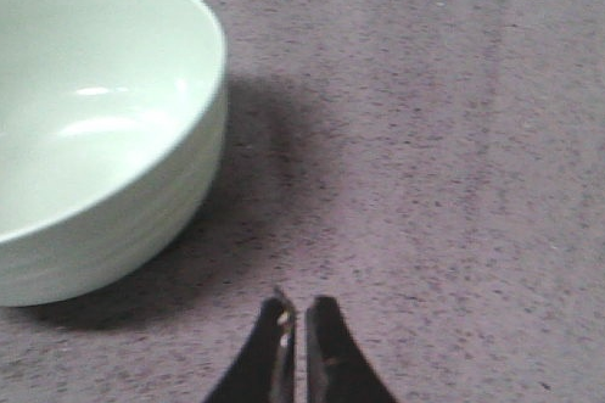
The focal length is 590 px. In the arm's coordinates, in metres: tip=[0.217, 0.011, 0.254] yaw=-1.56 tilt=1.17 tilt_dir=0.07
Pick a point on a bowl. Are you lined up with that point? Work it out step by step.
Bowl: at (65, 95)
Going straight down, the gripper lands: below the image
Gap right in the image ~ -0.150 m
Gap up in the image ~ 0.239 m
Image right, in the arm's axes = (cos(yaw), sin(yaw)) = (cos(-1.56), sin(-1.56)) = (0.011, -1.000)
Image up, in the arm's axes = (-sin(yaw), cos(yaw)) = (1.000, 0.011)
Move = gap right * image right + gap up * image up = -0.150 * (0.011, -1.000) + 0.239 * (1.000, 0.011) = (0.237, 0.153) m
New position = tip + move = (0.217, 0.011) + (0.237, 0.153) = (0.454, 0.164) m
Length of the move = sqrt(0.237**2 + 0.153**2) = 0.282 m
Lined up (within 0.02 m)? 0.282 >= 0.02, so no
